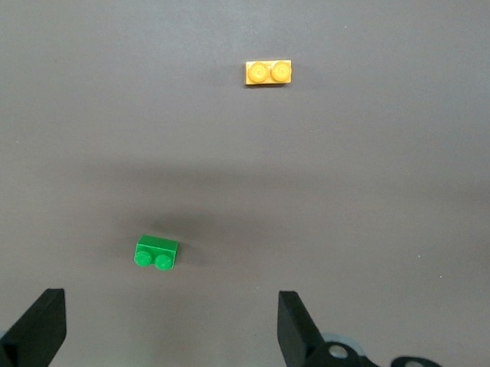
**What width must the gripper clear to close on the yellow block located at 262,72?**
The real-world width of the yellow block located at 262,72 is close to 32 millimetres.

